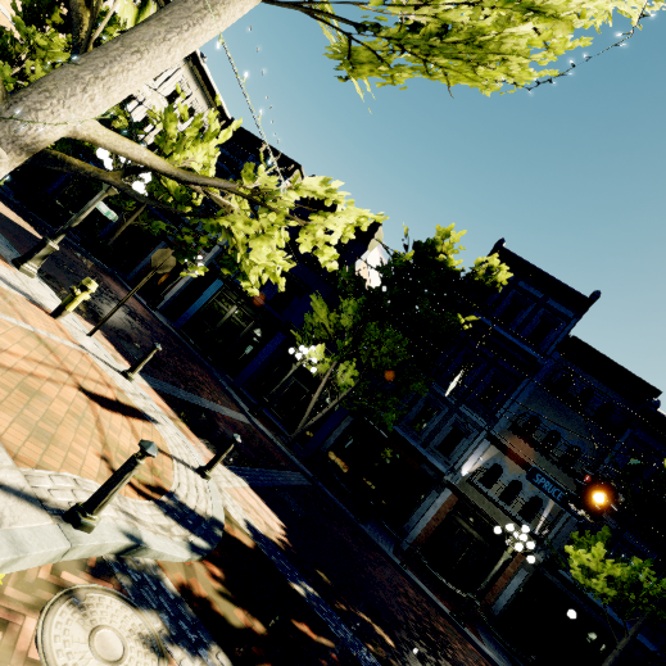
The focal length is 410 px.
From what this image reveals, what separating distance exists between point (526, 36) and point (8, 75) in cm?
1695

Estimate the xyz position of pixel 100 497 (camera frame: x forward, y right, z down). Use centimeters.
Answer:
(348, -198, 141)

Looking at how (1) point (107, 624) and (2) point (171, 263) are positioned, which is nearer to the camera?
(1) point (107, 624)

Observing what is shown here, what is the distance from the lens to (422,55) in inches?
139

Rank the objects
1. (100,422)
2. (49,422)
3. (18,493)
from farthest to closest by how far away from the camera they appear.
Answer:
(100,422) → (49,422) → (18,493)

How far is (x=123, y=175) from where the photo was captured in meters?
3.39

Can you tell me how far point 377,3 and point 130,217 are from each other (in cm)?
2156

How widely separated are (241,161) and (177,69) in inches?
290

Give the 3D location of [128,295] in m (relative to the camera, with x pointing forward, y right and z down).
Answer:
(8.54, -4.23, -0.76)

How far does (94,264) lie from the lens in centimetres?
1967

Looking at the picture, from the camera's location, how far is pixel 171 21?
2602 millimetres

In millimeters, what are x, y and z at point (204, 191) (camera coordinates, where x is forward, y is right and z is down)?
(3417, -1058, -1157)

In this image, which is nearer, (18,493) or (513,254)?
(18,493)

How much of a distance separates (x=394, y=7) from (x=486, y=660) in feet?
50.2

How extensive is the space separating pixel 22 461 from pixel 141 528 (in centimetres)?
131

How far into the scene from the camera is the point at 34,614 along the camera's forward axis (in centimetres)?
266

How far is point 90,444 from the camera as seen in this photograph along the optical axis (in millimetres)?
4862

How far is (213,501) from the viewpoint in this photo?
6337 millimetres

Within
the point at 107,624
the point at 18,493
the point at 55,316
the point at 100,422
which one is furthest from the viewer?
the point at 55,316

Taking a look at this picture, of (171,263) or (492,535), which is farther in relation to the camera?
(492,535)

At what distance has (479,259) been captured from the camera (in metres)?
16.1

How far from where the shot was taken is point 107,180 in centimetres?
320

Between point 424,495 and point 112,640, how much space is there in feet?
54.7
